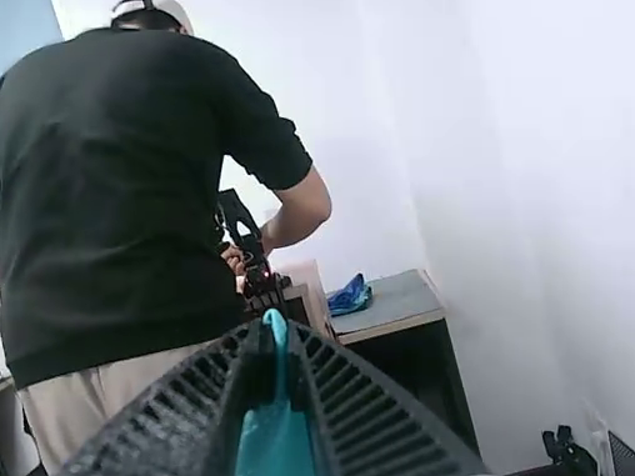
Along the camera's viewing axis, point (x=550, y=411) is 1.295 meters out.
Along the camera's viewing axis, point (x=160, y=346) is 0.716 meters out.
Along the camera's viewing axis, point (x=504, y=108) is 1.050 meters out.
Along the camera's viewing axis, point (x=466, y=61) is 1.152 meters out.
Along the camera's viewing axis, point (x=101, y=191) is 0.710 meters out.
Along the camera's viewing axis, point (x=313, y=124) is 1.387 meters out.
